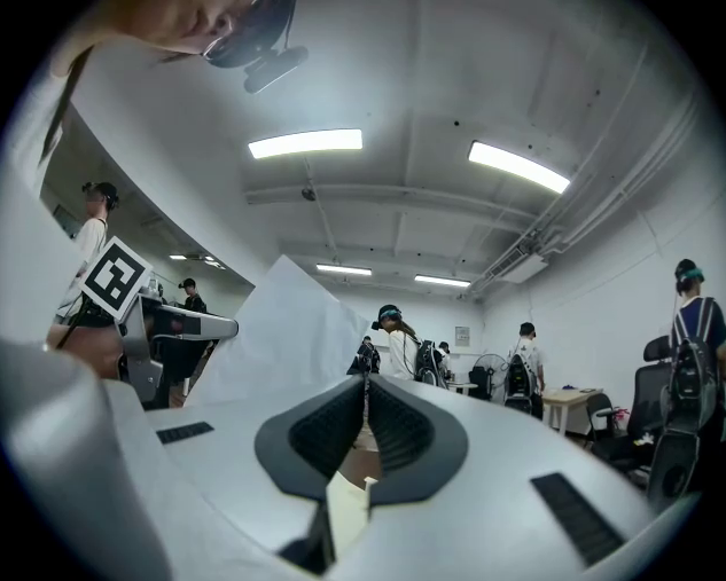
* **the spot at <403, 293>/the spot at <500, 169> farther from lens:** the spot at <403, 293>
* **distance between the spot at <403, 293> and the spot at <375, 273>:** 1.01 metres
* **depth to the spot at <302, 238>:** 3.96 metres
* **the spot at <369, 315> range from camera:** 4.76 metres
